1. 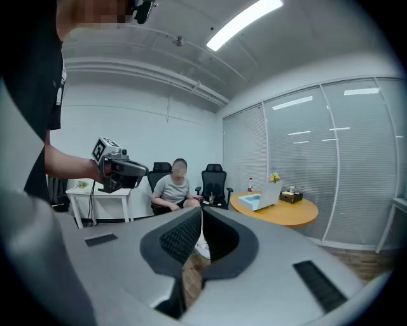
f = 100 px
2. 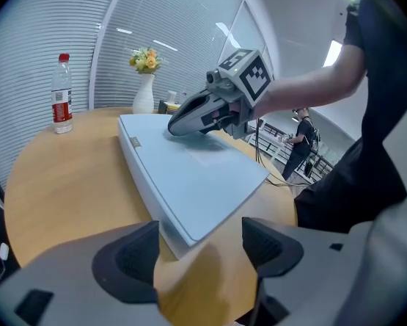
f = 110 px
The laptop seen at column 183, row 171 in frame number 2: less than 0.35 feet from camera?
No
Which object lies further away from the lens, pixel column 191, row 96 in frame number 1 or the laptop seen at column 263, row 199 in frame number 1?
Between pixel column 191, row 96 in frame number 1 and the laptop seen at column 263, row 199 in frame number 1, the one lying at greater depth is pixel column 191, row 96 in frame number 1.
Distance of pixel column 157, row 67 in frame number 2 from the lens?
The camera is separated from pixel column 157, row 67 in frame number 2 by 1.2 feet.
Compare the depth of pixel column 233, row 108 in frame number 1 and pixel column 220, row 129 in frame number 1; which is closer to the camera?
Looking at pixel column 233, row 108 in frame number 1 and pixel column 220, row 129 in frame number 1, the camera sits closer to pixel column 233, row 108 in frame number 1.
